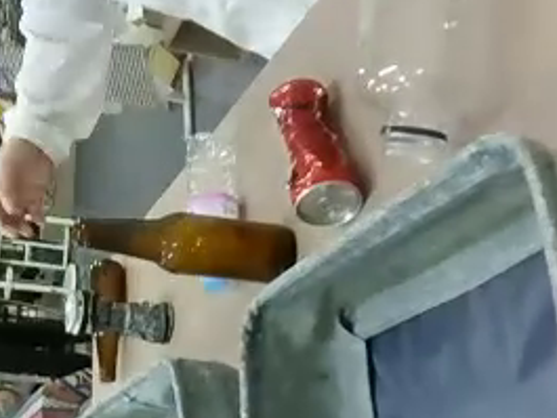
- the spot at pixel column 232, row 332 z-depth: 30.4 in
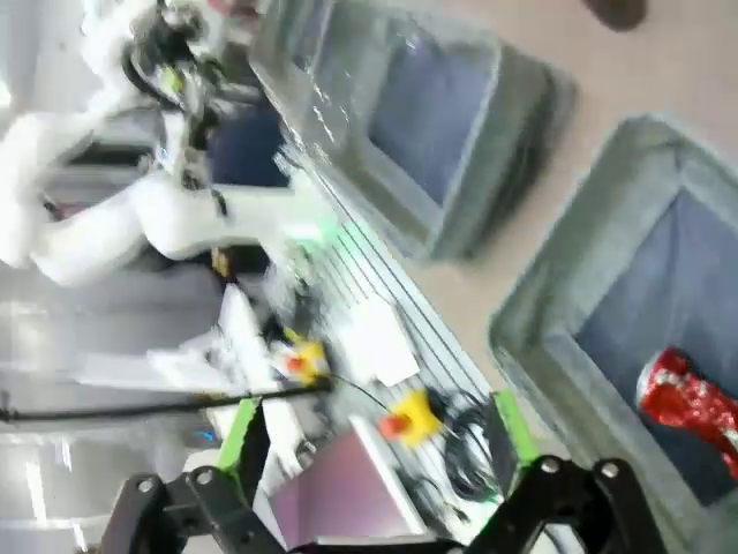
- the spot at pixel column 147, row 237 z-depth: 28.3 in
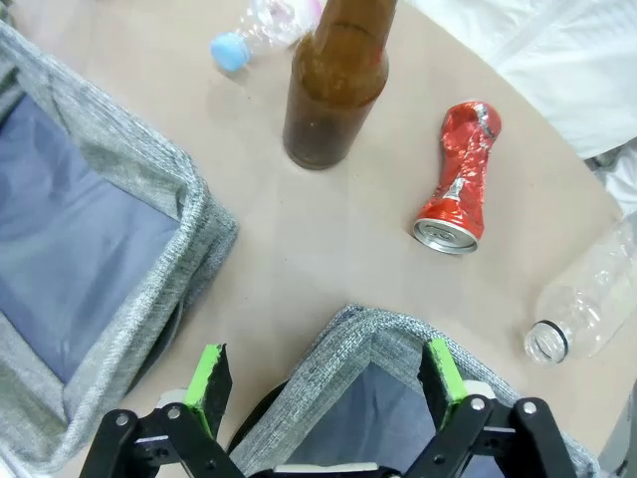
- the spot at pixel column 493, row 279 z-depth: 11.6 in
